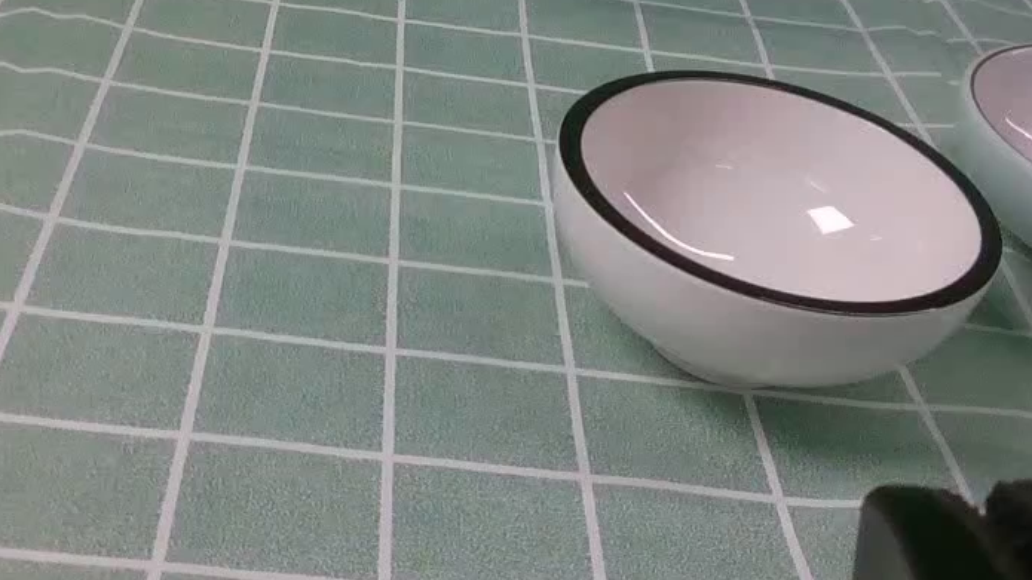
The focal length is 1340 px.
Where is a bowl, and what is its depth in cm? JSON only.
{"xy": [781, 241], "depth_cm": 38.0}
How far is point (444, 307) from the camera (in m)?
0.366
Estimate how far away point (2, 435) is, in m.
0.304
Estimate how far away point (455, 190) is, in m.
0.415
